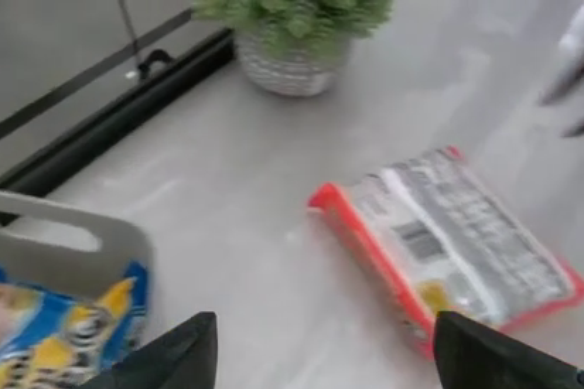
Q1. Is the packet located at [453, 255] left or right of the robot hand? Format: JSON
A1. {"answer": "right"}

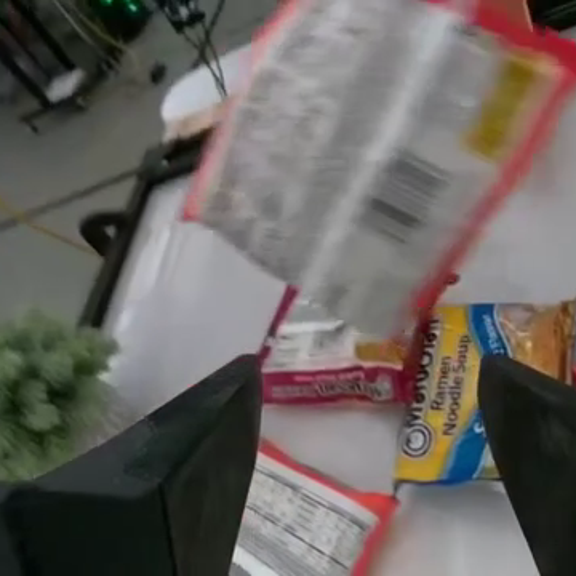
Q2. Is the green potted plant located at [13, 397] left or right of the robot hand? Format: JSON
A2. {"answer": "left"}

